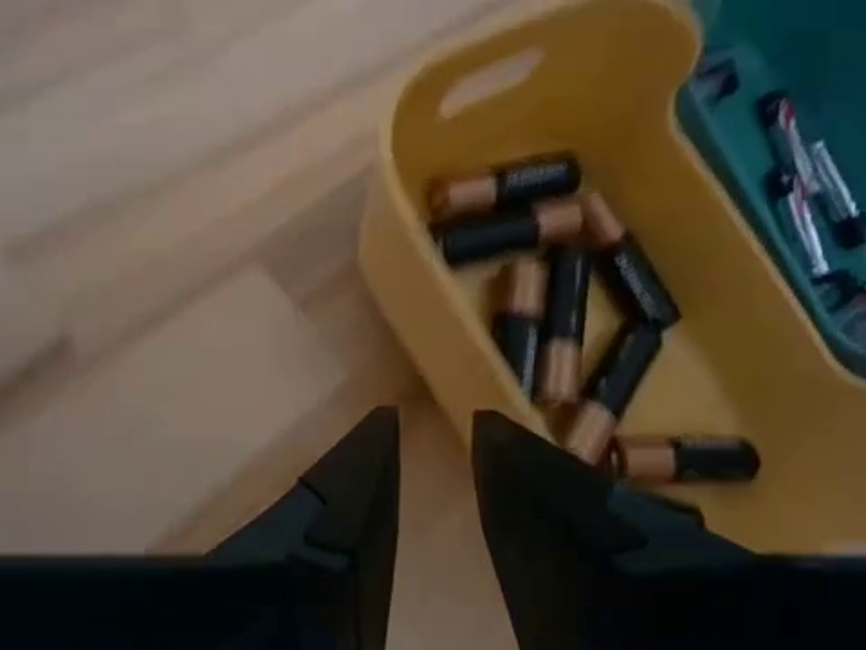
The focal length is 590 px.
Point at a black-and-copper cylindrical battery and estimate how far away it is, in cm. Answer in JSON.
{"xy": [630, 277], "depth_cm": 18.2}
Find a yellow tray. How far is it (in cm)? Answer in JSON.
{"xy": [850, 436], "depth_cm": 16.6}
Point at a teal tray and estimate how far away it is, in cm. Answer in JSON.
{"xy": [854, 53], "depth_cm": 21.6}
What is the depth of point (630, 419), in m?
0.181
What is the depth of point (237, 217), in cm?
16.5
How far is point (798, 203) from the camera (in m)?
0.222
